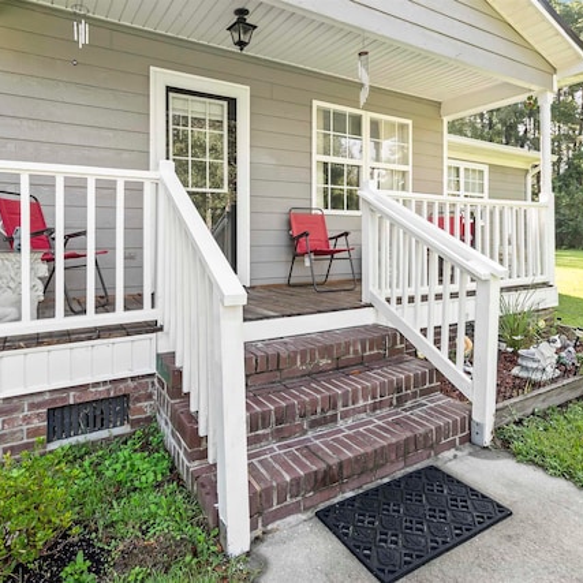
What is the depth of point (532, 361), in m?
3.299
